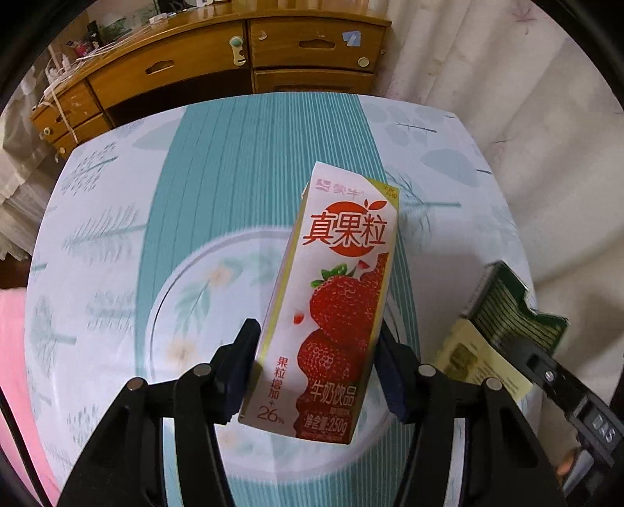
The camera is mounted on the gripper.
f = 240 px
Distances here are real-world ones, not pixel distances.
The straight-line distance between the spot at pixel 156,360 and the spot at pixel 146,375 is 0.7 in.
The spot at pixel 196,266 appears at a camera distance of 6.8 in.
Comparing the spot at pixel 408,162 with the spot at pixel 366,378, the object at greater depth is the spot at pixel 408,162.
As the crow flies, the spot at pixel 366,378 to the spot at pixel 196,266 is 5.8 in.
Looking at the spot at pixel 146,375 and the spot at pixel 335,129, the one further back is the spot at pixel 335,129.
The spot at pixel 156,360 appears at a camera distance of 5.8 in.
Looking through the camera, the spot at pixel 454,230 is about 7.9 in away.
The real-world distance between the spot at pixel 408,162 and the spot at pixel 335,129 is approximately 3.4 in.
